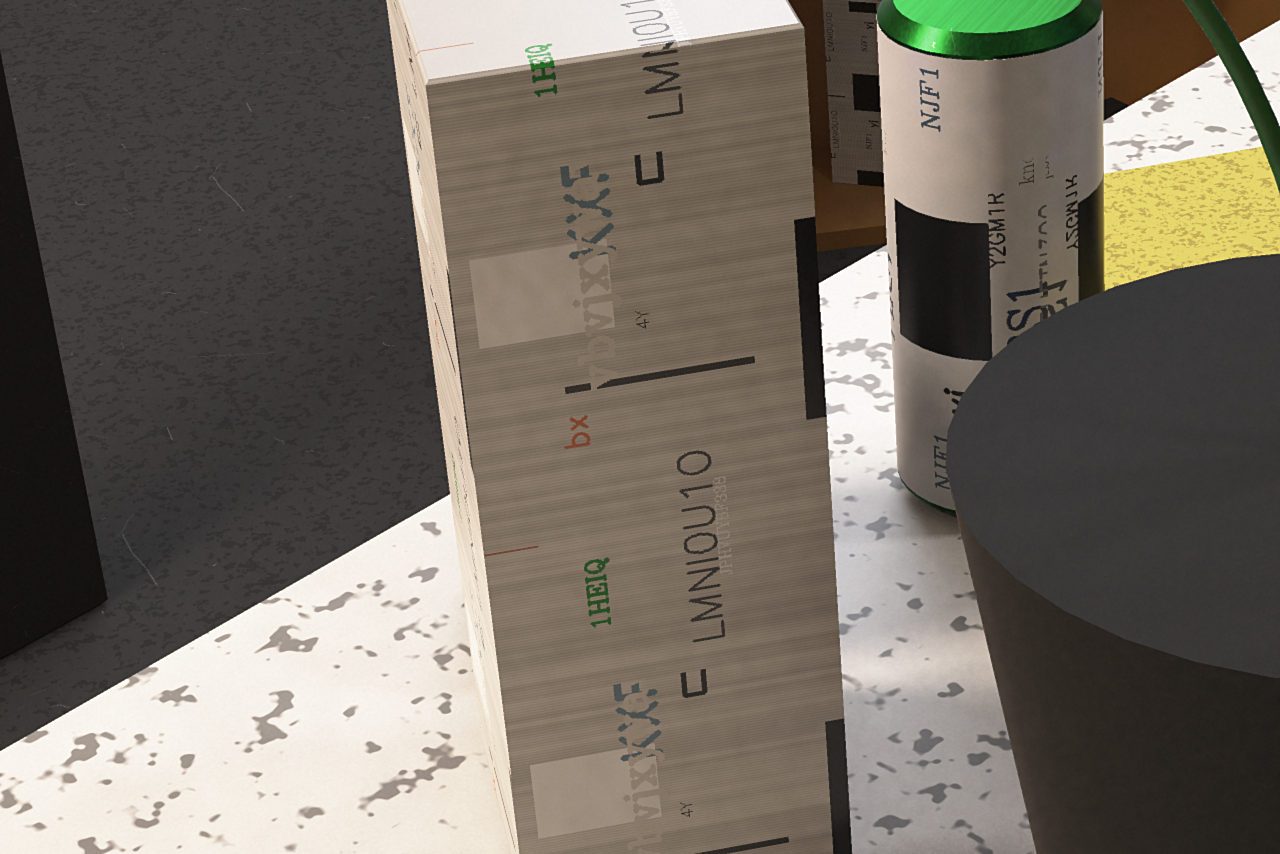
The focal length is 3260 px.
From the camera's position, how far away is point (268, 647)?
0.80 metres

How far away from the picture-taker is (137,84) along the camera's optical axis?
2970mm

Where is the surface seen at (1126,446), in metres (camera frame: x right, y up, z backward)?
(0.088, -0.004, -0.590)

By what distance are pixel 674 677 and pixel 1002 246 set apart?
0.16 metres

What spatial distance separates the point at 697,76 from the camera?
1.978 ft

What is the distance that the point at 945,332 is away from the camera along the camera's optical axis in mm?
790

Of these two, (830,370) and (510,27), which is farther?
(830,370)

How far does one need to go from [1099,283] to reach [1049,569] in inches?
9.81

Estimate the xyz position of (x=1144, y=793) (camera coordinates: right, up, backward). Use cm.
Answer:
(8.7, -6.3, -56.1)

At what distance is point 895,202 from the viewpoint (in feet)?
2.58

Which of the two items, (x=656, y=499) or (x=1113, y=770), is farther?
(x=656, y=499)

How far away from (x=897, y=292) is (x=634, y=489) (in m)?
0.17

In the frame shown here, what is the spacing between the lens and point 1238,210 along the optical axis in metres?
0.90

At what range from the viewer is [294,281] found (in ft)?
8.58

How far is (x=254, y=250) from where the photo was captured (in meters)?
2.67

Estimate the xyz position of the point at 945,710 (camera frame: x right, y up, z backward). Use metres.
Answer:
(0.070, -0.065, -0.752)

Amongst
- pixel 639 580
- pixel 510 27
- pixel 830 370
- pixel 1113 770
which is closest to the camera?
pixel 1113 770

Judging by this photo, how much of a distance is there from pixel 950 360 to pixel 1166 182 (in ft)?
0.50

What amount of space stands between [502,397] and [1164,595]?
5.68 inches

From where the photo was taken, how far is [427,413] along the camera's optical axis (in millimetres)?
2419

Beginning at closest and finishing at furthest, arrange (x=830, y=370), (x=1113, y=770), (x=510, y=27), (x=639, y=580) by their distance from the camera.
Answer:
(x=1113, y=770), (x=510, y=27), (x=639, y=580), (x=830, y=370)

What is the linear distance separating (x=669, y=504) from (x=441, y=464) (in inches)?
67.46

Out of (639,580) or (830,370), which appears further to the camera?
(830,370)
